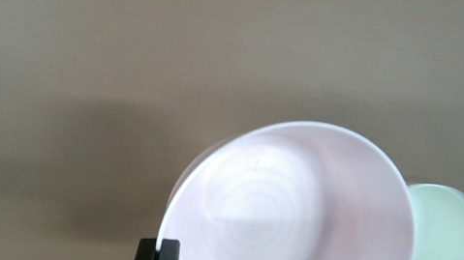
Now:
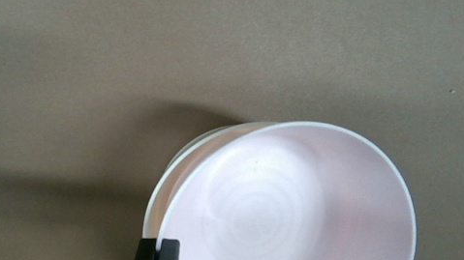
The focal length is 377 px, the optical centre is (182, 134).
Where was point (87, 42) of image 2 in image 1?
hidden
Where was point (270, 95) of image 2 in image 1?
[400, 161]
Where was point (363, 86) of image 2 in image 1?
[461, 151]
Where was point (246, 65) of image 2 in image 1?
[385, 143]
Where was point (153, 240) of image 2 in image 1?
on the gripper
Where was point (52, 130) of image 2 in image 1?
hidden
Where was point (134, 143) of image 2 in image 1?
hidden
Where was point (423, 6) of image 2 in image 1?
out of view
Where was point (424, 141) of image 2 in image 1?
out of view
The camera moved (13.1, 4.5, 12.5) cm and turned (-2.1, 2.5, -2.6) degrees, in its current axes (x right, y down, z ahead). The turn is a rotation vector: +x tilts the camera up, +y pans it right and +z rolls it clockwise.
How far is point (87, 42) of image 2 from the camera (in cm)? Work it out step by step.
Same point in image 1: hidden, so can't triangulate
Depth by eye: about 20.5 cm
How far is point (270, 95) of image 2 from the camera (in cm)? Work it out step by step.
Same point in image 1: (400, 161)
Lens distortion: small
With the camera's turn undone = (400, 161) rotated by (2.1, -2.5, 2.6) degrees = (377, 156)
Shift in x = 377 - 270 = 107 px
Pixels from centre = 377 - 182 = 195 px
Depth = (focal length * move right - pixels from centre * move ahead) / shift = (377 * 13.1 - 195 * 12.5) / 107 = (4938.7 - 2437.5) / 107 = 2501.2 / 107 = 23.4 cm
